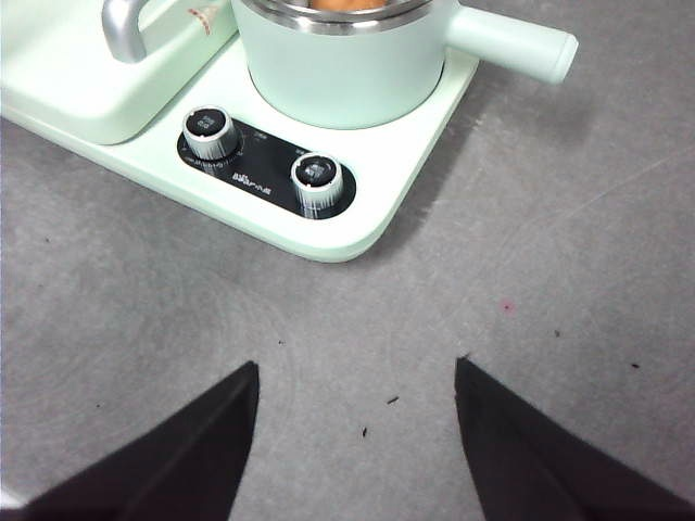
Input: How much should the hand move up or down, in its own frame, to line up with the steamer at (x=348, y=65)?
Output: 0.074 metres up
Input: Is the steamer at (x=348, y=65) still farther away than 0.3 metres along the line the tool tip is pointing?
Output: nope
